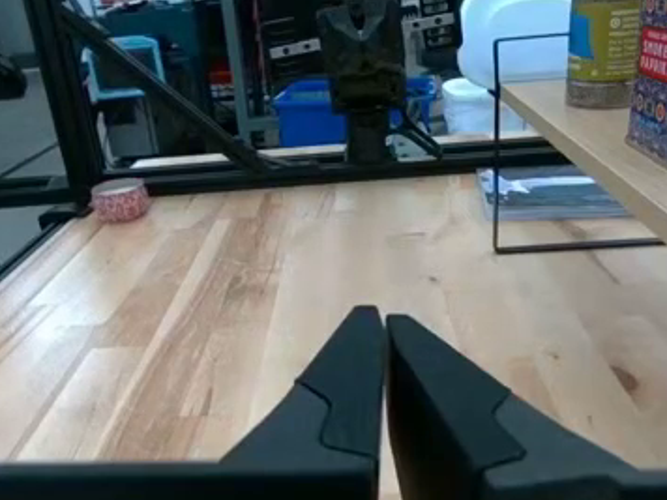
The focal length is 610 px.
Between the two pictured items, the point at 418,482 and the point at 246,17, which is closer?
the point at 418,482

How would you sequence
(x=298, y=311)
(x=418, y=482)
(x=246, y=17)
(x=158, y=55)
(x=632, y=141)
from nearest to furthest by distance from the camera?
(x=418, y=482) → (x=632, y=141) → (x=298, y=311) → (x=158, y=55) → (x=246, y=17)

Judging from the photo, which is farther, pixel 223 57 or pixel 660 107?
pixel 223 57

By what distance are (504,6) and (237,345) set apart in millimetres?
1559

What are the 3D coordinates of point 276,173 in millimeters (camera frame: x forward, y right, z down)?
(755, -71, -96)

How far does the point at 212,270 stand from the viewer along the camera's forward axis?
553 millimetres

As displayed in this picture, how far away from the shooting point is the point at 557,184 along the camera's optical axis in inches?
25.84

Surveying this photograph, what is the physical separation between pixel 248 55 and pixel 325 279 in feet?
7.831

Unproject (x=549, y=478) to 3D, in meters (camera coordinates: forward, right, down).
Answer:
(0.052, 0.018, 0.019)

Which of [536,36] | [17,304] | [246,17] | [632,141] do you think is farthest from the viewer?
[246,17]

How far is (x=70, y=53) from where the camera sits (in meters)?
0.700

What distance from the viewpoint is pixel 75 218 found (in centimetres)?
71.9

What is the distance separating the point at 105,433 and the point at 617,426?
293 millimetres

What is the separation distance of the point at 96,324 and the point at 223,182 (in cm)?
31.8

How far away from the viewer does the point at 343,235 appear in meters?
0.605

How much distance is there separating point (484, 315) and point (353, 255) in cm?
14.9

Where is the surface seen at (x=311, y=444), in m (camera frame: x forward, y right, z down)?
(0.062, -0.002, 0.020)

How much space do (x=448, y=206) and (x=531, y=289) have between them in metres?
0.191

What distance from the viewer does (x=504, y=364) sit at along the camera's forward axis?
393 mm

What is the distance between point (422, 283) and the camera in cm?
49.8

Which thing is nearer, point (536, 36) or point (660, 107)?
point (660, 107)

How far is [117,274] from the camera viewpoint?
56.7 centimetres

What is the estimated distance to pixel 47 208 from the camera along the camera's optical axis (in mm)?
765
